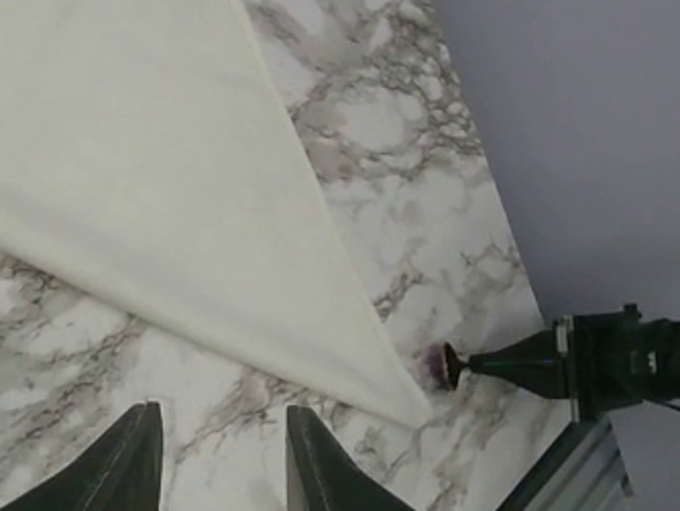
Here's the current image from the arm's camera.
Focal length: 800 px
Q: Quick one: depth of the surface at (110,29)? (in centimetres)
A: About 46.7 centimetres
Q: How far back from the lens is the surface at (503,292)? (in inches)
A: About 28.9 inches
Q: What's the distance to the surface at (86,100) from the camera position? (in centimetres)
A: About 44.5 centimetres
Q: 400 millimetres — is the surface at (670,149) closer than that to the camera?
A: No
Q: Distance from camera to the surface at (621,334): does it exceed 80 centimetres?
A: No
